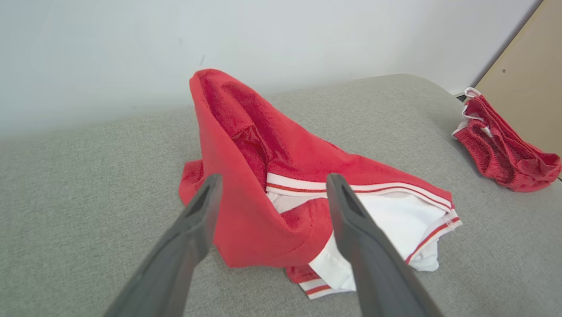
In the depth comparison of the surface at (x=82, y=29) and the surface at (x=345, y=1), the closer one is the surface at (x=82, y=29).
The estimated depth of the surface at (x=383, y=71) from the camera is 75 cm.
The photo places the surface at (x=395, y=219) at a depth of 21 cm.
The estimated depth of the surface at (x=478, y=197) from the camera is 34 cm.
The surface at (x=11, y=248) is at a depth of 19 cm.
From the lens, the surface at (x=38, y=190) is about 23 cm away.
The distance separating the surface at (x=478, y=197) and the surface at (x=345, y=1) is roughly 40 cm.
